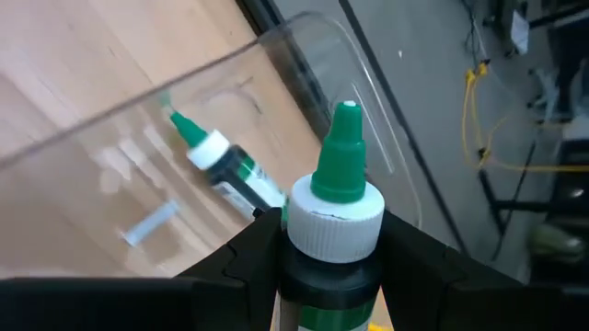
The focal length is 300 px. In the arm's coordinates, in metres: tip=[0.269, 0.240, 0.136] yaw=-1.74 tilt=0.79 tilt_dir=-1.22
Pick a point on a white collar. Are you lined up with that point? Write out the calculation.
White collar: pixel (336, 225)
Going straight down, the gripper lands at: (182, 196)
Offset right in the picture ~ -0.022 m (measured parallel to the ground, though from here the point appears right of the landing spot)
Offset up in the picture ~ 0.004 m
Picture right, in the arm's axes = (cos(yaw), sin(yaw)) = (cos(-1.74), sin(-1.74)) = (-0.168, -0.986)
Picture up, in the arm's axes = (-sin(yaw), cos(yaw)) = (0.986, -0.168)
Move = offset right * picture right + offset up * picture up = -0.022 * (-0.168, -0.986) + 0.004 * (0.986, -0.168) = (0.008, 0.021) m
Target = tip + move = (0.269, 0.240) + (0.008, 0.021) = (0.277, 0.261) m
Distance to move = sqrt(0.008**2 + 0.021**2) = 0.022 m
Lined up (within 0.02 m)? 0.022 >= 0.02, so no
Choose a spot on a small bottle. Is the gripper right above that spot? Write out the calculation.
Small bottle: pixel (336, 207)
Going straight down, the gripper lands at: (182, 196)
Offset right in the picture ~ -0.021 m (measured parallel to the ground, though from here the point appears right of the landing spot)
Offset up in the picture ~ 0.009 m (measured parallel to the ground, though from here the point appears below the landing spot)
Picture right, in the arm's axes = (cos(yaw), sin(yaw)) = (cos(-1.74), sin(-1.74)) = (-0.168, -0.986)
Picture up, in the arm's axes = (-sin(yaw), cos(yaw)) = (0.986, -0.168)
Move = offset right * picture right + offset up * picture up = -0.021 * (-0.168, -0.986) + 0.009 * (0.986, -0.168) = (0.012, 0.019) m
Target = tip + move = (0.269, 0.240) + (0.012, 0.019) = (0.281, 0.259) m
Distance to move = sqrt(0.012**2 + 0.019**2) = 0.022 m
Lined up (within 0.02 m)? 0.022 >= 0.02, so no
